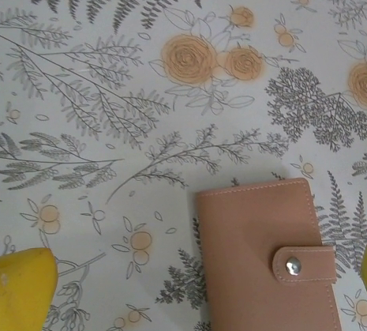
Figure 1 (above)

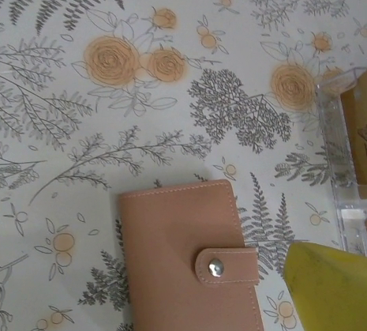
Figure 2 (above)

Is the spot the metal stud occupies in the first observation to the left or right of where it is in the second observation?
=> right
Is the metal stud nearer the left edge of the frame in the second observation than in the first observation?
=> yes
